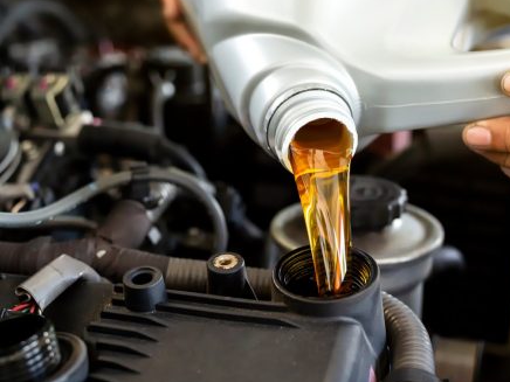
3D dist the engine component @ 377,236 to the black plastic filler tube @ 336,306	6.0 inches
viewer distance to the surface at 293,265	17.3 inches
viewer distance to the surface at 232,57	20.0 inches
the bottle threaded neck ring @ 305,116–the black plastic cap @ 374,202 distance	4.9 inches
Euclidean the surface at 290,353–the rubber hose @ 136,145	10.1 inches
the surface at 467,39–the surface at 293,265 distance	8.4 inches
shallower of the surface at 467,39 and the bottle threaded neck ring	the bottle threaded neck ring
